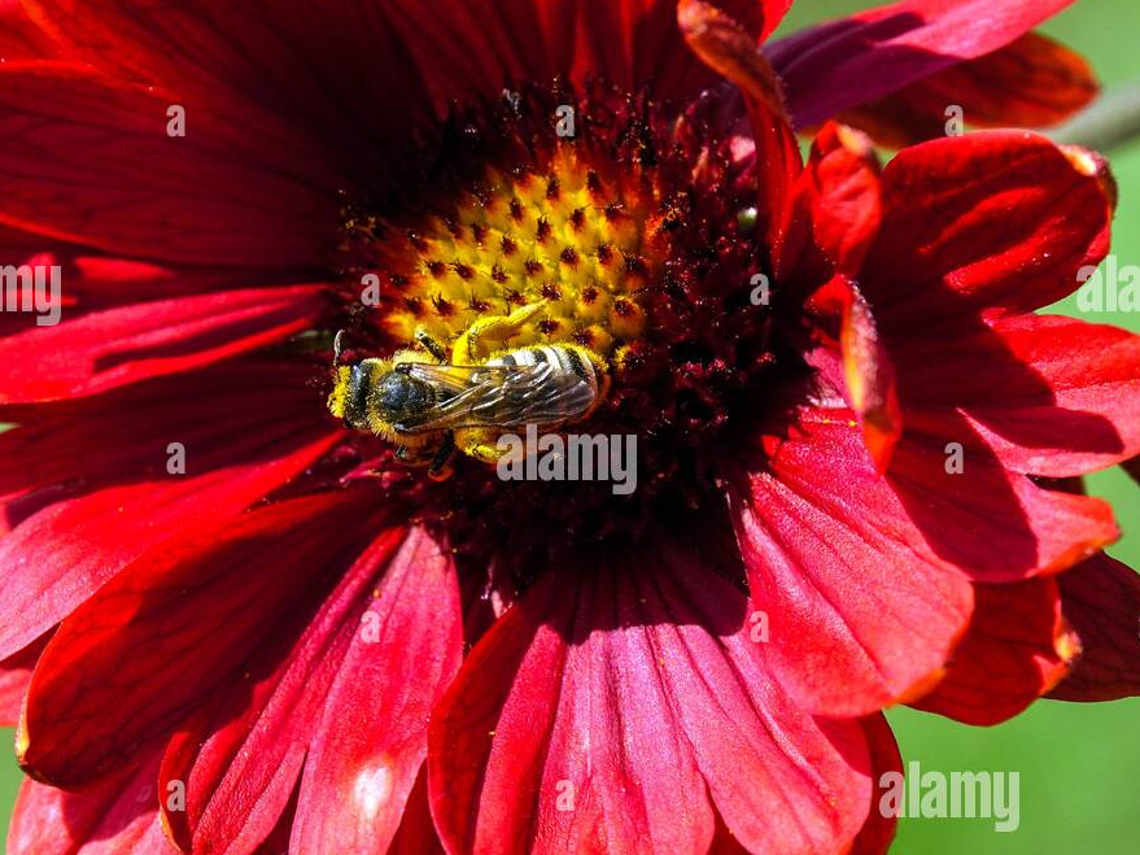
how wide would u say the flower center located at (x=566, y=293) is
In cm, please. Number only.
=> 1.7
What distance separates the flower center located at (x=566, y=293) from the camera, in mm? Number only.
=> 94
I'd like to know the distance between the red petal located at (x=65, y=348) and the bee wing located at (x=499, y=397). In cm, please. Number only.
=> 1.9
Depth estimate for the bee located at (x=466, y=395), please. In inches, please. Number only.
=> 3.6
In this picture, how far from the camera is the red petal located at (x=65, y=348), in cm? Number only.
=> 9.6
